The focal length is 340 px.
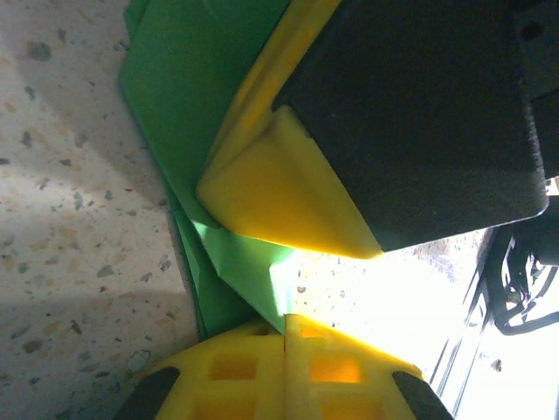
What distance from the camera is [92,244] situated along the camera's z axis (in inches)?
2.59

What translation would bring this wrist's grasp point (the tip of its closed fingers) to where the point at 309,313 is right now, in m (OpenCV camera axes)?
(0.009, -0.001, 0.017)

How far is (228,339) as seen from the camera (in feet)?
0.249

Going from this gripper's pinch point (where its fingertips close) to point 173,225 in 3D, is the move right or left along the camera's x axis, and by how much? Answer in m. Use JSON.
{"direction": "left", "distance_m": 0.025}

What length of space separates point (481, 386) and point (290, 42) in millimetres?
274

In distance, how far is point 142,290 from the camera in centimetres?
7.3

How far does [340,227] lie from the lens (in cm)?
6.2

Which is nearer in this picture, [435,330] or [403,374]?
[403,374]

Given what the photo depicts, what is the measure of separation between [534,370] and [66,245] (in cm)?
47.5

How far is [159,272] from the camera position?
7.5cm

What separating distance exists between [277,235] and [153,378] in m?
0.036

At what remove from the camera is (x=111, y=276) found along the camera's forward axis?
6.8 cm

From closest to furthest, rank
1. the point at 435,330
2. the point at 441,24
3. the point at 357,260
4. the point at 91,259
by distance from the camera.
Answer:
the point at 441,24
the point at 91,259
the point at 357,260
the point at 435,330

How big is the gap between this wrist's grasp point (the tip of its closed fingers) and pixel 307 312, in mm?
19

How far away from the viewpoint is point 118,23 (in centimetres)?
6.9

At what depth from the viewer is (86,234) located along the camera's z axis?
0.065m

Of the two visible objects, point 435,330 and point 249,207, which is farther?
point 435,330

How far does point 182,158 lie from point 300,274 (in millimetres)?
52

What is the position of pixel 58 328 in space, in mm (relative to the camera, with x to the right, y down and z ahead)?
(-40, 22, 62)

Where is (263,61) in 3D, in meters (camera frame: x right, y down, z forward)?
(-0.004, -0.034, 0.077)

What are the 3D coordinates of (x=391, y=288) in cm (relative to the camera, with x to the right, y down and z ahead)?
(4.9, 3.4, 14.9)

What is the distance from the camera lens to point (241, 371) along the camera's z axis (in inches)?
2.85

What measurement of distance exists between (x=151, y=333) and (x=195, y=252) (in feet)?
0.065

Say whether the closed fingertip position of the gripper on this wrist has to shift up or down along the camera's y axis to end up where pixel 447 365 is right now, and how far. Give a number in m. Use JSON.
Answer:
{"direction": "down", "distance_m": 0.056}

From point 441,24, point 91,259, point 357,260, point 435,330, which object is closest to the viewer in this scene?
point 441,24

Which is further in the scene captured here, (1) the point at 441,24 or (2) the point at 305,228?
(2) the point at 305,228

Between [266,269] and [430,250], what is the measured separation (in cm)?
12.1
